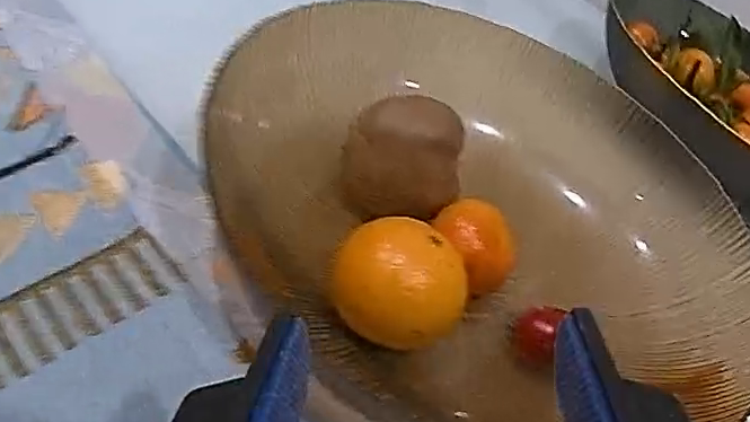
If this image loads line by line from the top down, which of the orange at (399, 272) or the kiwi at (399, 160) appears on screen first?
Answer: the kiwi
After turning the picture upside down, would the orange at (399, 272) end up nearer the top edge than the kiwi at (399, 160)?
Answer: yes
